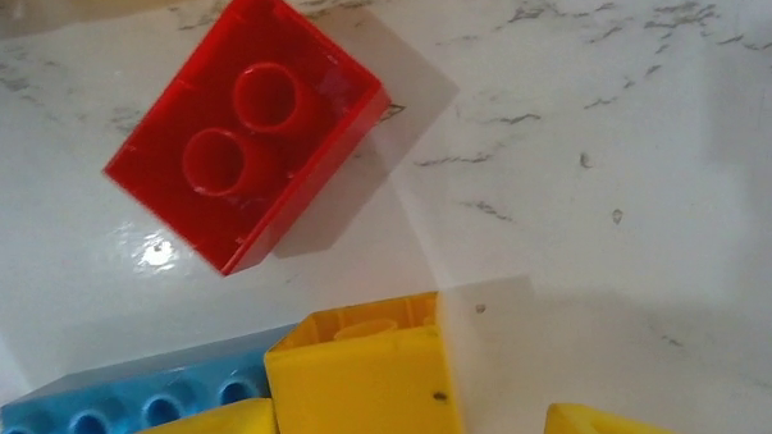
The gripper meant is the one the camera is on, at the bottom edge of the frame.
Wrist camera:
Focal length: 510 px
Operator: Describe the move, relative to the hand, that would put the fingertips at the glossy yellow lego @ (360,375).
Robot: Move the gripper 9 millimeters left, 13 millimeters up and 1 millimeter back.
